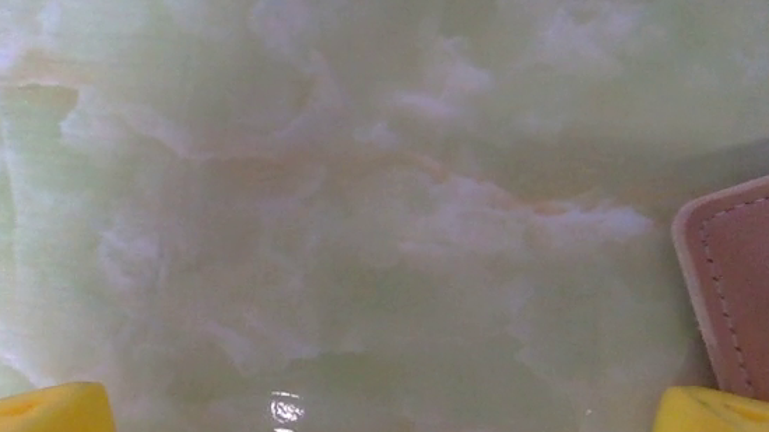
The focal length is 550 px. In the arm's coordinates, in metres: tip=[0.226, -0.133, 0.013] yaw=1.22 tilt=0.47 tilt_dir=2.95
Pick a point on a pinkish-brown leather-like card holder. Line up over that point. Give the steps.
Pinkish-brown leather-like card holder: at (750, 238)
Where the gripper would land: (383, 372)
Offset right in the picture ≈ 0.059 m
Offset up in the picture ≈ 0.026 m
Picture right, in the arm's axes = (cos(yaw), sin(yaw)) = (cos(1.22), sin(1.22)) = (0.344, 0.939)
Picture up, in the arm's axes = (-sin(yaw), cos(yaw)) = (-0.939, 0.344)
Move = offset right * picture right + offset up * picture up = 0.059 * (0.344, 0.939) + 0.026 * (-0.939, 0.344) = (-0.004, 0.064) m
Goal = tip + move = (0.226, -0.133) + (-0.004, 0.064) = (0.222, -0.069) m
Length of the move = sqrt((-0.004)^2 + 0.064^2) = 0.064 m
Already lined up (within 0.02 m)? 0.064 >= 0.02, so no
